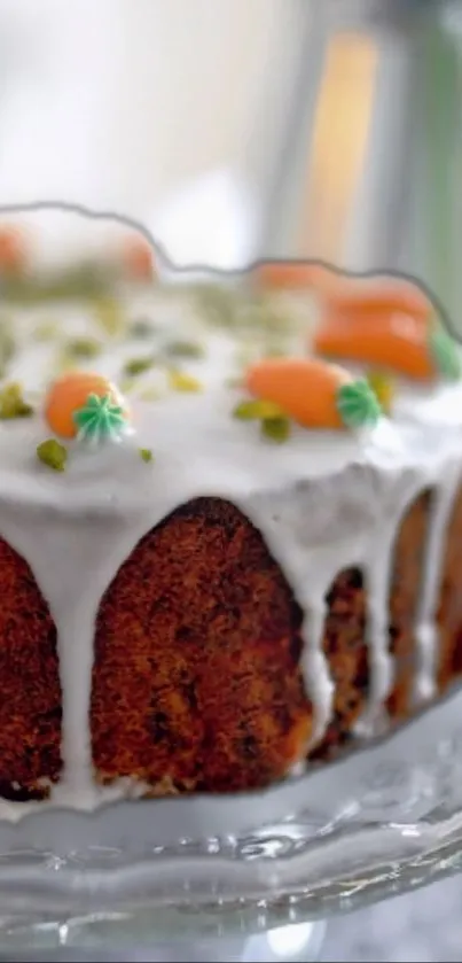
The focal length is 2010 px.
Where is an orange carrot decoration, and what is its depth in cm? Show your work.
Position in the image: (313, 393)
Opposite edges: (247, 372), (380, 412)
Apparent size = sqrt((380 - 247)**2 + (412 - 372)**2) = 139 px
True size ~ 2.4 cm
Depth = focal length * true size / apparent size = 2010 * 2.4 / 139 = 34.7 cm
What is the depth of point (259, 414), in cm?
34.7
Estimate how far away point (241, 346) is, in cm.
39.9
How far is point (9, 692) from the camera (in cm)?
33.6
